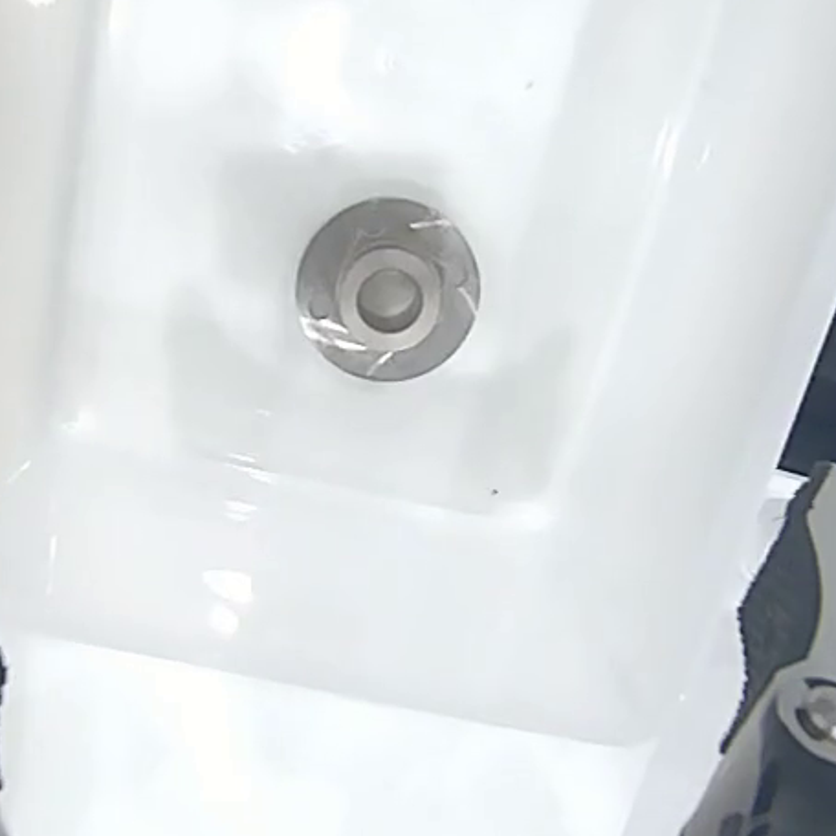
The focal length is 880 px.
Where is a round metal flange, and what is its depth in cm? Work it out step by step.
Position in the image: (389, 285)
Endpoints: (296, 288), (479, 288)
Span in the image = 479 - 296 = 183 px
Real span ≈ 5.5 cm
Depth = focal length * real span / span in the image = 880 * 5.5 / 183 = 26.4 cm
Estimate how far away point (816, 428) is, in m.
0.646
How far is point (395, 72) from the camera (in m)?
0.257
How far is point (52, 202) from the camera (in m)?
0.268
